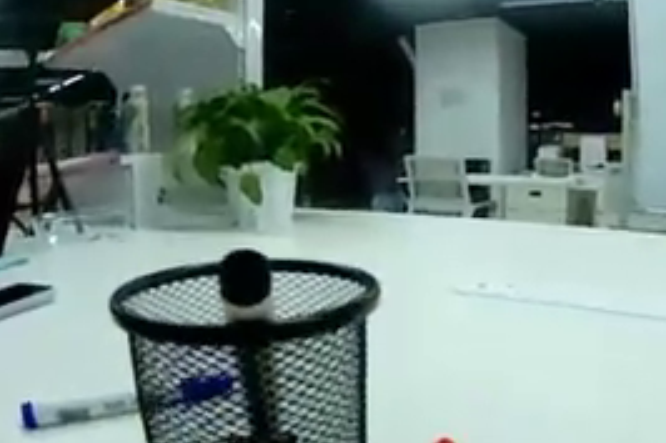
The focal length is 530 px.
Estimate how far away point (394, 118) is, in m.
6.035
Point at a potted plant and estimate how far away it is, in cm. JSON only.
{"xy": [251, 138], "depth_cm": 97.5}
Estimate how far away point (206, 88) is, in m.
1.409
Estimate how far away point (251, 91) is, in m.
1.015
